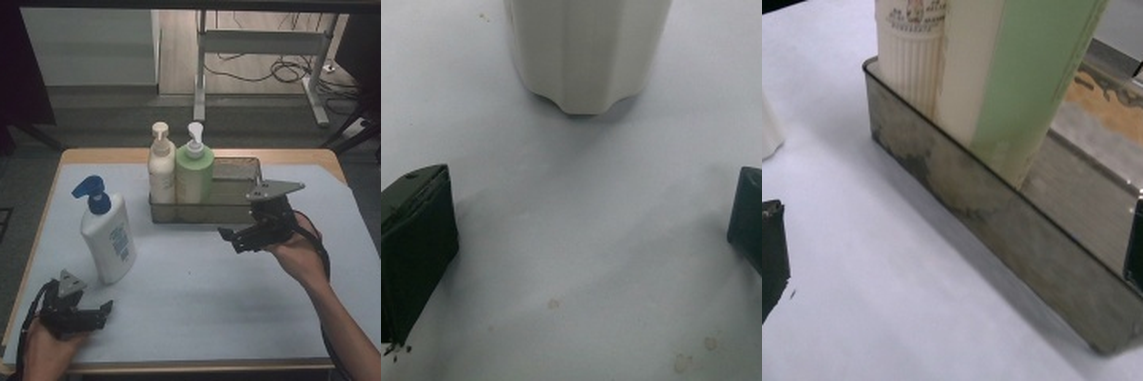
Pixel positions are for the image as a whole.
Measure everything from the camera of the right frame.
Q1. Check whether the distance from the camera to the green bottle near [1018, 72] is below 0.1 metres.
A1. nope

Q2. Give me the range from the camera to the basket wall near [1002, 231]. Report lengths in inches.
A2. Depth: 9.2 inches.

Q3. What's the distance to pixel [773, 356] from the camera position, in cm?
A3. It's 20.2 centimetres away.

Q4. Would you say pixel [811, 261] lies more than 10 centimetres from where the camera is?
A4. yep

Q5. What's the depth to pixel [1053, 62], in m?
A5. About 0.172 metres.

